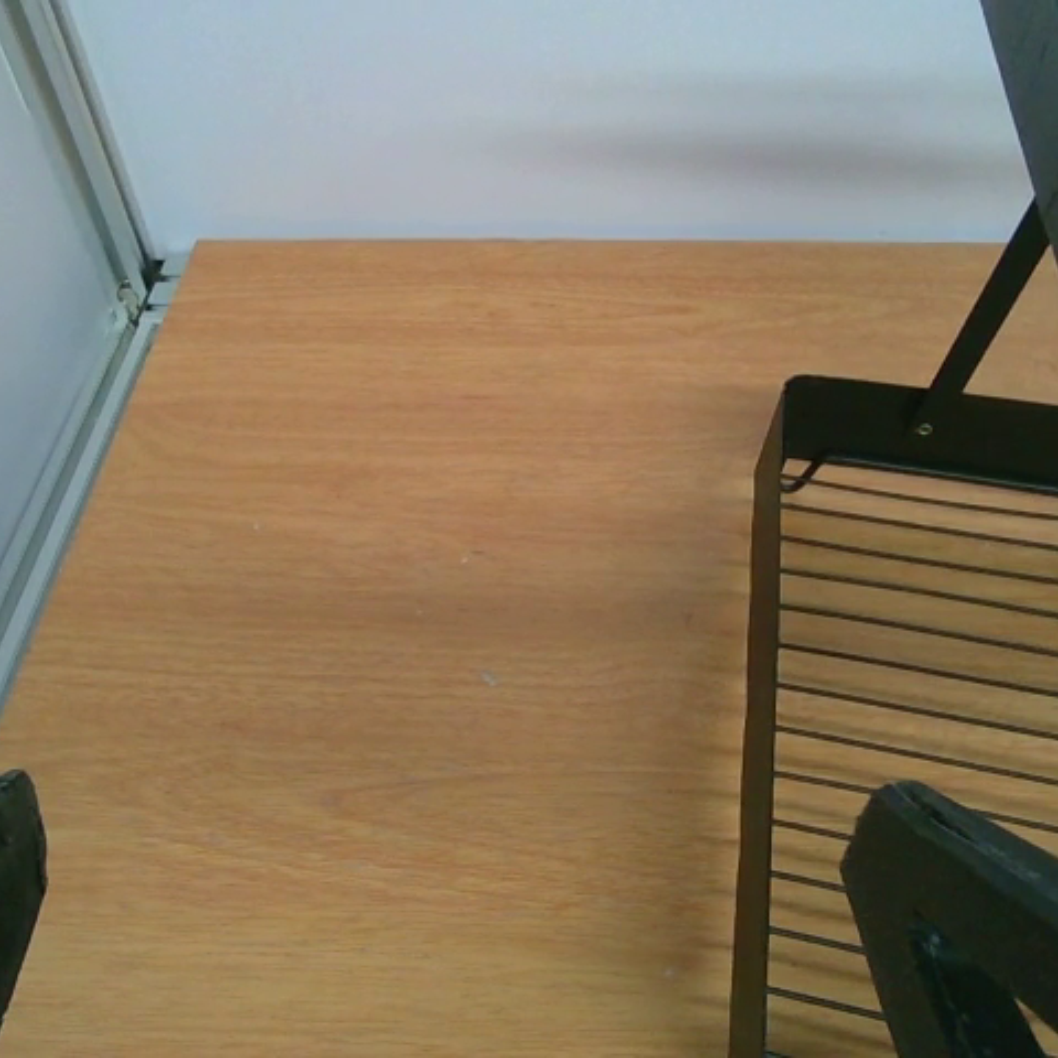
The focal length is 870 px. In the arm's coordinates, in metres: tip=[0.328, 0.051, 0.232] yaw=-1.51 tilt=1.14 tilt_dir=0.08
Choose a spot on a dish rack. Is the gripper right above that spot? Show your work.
Dish rack: at (953, 574)
Going straight down, the gripper lands: below the image
Offset right in the image ≈ 0.213 m
Offset up in the image ≈ 0.191 m
Image right, in the arm's axes = (cos(yaw), sin(yaw)) = (cos(-1.51), sin(-1.51)) = (0.061, -0.998)
Image up, in the arm's axes = (-sin(yaw), cos(yaw)) = (0.998, 0.061)
Move = offset right · image right + offset up · image up = 0.213 · (0.061, -0.998) + 0.191 · (0.998, 0.061) = (0.204, -0.201) m
Target = tip + move = (0.328, 0.051) + (0.204, -0.201) = (0.532, -0.150) m
Distance to move = √(0.204² + (-0.201)²) = 0.286 m
Lined up (within 0.02 m)? 0.286 ≥ 0.02, so no
